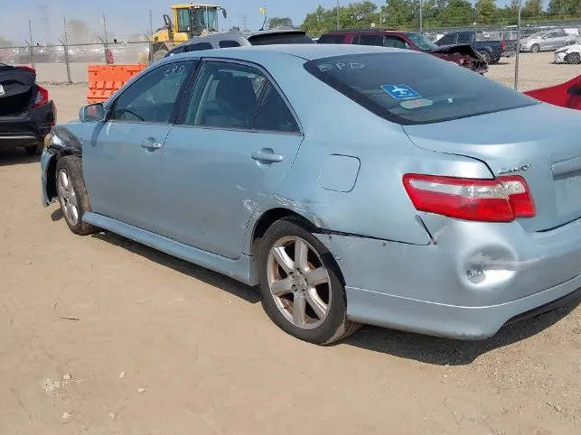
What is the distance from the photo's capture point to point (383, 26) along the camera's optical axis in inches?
1299

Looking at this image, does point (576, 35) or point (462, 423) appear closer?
point (462, 423)

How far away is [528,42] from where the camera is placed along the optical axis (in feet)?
110

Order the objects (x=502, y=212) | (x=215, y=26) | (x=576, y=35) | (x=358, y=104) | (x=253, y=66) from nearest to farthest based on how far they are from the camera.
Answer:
(x=502, y=212), (x=358, y=104), (x=253, y=66), (x=215, y=26), (x=576, y=35)

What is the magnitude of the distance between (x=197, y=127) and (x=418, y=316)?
6.52 feet

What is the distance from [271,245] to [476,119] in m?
1.31

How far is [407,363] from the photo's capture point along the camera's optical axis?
3359 millimetres

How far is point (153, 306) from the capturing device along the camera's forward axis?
13.8 feet

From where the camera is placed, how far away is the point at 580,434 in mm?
2719

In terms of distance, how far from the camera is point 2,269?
199 inches

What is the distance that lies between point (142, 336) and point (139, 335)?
2cm

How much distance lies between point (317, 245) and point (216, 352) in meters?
0.88

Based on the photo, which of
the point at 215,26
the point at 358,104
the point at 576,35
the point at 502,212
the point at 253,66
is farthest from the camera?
the point at 576,35

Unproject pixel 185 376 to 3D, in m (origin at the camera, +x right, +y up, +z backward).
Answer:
(-0.54, -0.83, -3.37)

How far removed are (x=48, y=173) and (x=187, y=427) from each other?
3.77 m

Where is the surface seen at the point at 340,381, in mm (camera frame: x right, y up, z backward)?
(251, -825, -3233)

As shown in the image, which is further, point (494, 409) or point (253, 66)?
point (253, 66)

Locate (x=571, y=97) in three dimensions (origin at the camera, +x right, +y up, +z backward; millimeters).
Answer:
(2945, 1264, -6562)

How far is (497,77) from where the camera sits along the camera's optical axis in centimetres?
2077

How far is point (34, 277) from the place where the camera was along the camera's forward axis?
15.9 feet

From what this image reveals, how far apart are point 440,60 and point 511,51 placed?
1196 inches

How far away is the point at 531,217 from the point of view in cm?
290

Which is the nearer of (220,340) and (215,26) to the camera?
(220,340)
